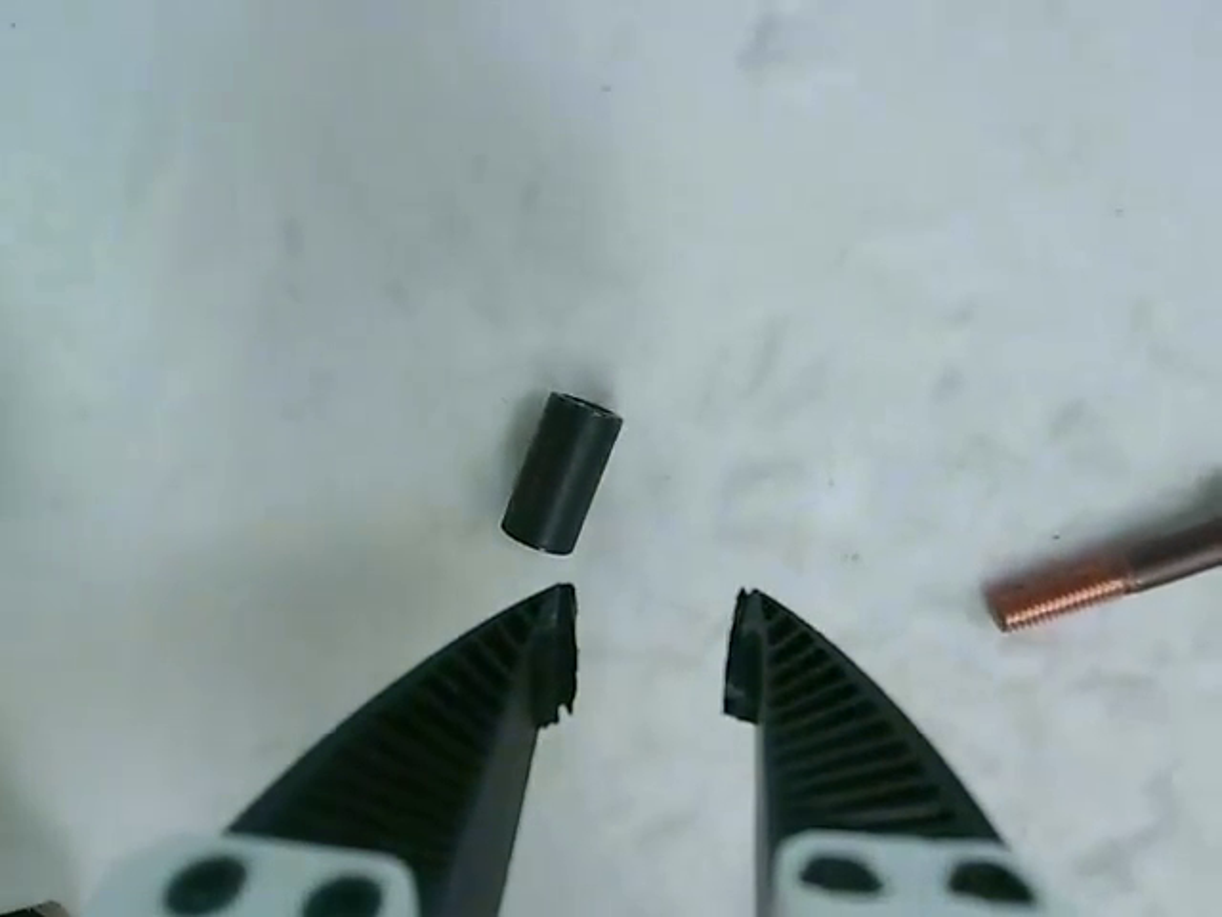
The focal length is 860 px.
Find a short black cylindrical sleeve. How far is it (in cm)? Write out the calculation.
Location: (564, 470)
Opposite edges: (532, 546), (588, 402)
Size in pixels = √((588 - 532)² + (546 - 402)²) = 155 px
Actual size ≈ 3.5 cm
Depth = focal length · actual size / size in pixels = 860 · 3.5 / 155 = 19.4 cm
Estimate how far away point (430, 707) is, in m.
0.10
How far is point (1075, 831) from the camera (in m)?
0.20
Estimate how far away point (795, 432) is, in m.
0.20
